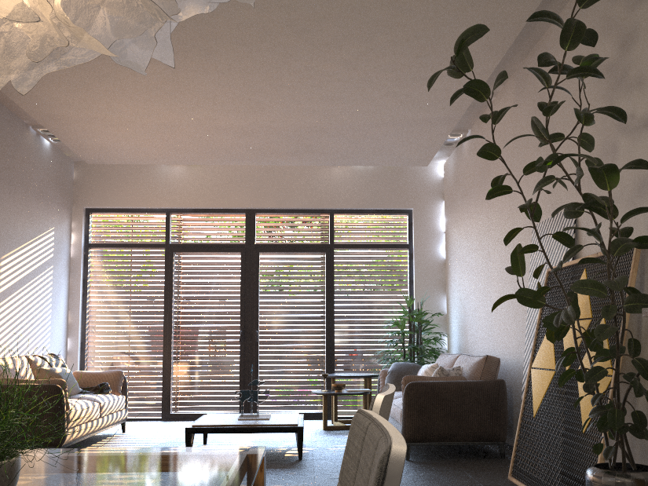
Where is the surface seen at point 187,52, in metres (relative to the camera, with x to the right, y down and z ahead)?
(-1.13, -1.57, 5.83)

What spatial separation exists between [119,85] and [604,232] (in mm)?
4467

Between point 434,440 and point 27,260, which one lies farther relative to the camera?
point 27,260

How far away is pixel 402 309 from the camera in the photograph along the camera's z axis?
971 cm

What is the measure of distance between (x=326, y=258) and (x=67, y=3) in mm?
8158

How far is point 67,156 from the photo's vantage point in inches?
372

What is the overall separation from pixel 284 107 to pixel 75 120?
231cm

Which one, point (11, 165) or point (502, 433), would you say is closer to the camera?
point (502, 433)

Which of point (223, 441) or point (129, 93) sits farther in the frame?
point (223, 441)

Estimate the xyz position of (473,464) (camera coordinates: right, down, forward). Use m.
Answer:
(1.26, 1.88, 5.80)

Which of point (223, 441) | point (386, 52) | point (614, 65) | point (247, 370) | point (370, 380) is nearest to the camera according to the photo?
point (614, 65)

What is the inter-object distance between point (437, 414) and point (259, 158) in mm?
4416

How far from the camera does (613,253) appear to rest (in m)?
3.20

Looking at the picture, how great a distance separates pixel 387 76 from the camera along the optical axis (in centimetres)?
633

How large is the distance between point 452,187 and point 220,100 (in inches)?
143

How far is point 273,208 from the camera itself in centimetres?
975

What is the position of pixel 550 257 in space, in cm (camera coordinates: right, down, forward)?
(177, 11, 542)

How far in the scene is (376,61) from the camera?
6.01m

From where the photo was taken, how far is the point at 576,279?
15.6 feet

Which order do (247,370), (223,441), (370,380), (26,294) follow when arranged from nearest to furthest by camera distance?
(223,441) → (26,294) → (370,380) → (247,370)

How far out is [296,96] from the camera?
683cm

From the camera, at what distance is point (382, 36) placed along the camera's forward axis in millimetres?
5522

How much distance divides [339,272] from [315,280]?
0.36 metres
